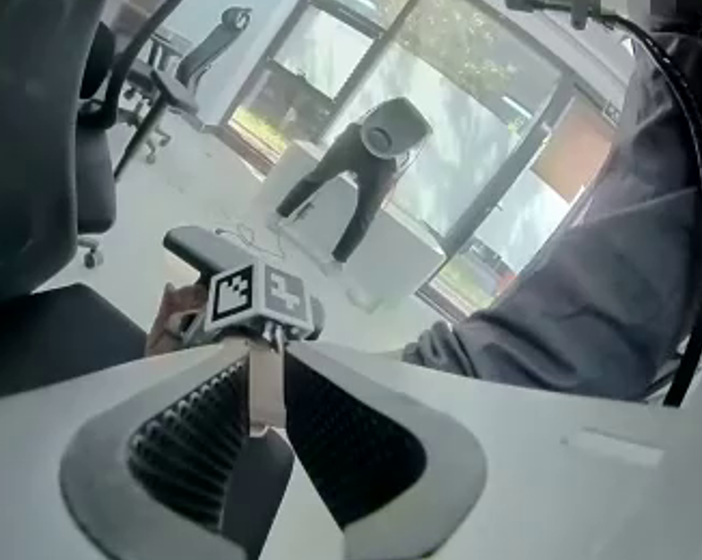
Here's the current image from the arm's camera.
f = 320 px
> Depth check: which is nearer the camera, pixel (72, 367) or pixel (31, 134)? Return JSON.
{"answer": "pixel (31, 134)"}
> If you measured straight from pixel (356, 65) to pixel (31, 134) with a ruler, what would you get? Give it in meters. Return JSON.
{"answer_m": 3.17}
> Judging from the image, how far is pixel (313, 113) from pixel (369, 9)? Give it in meters. Return JSON.
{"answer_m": 1.21}
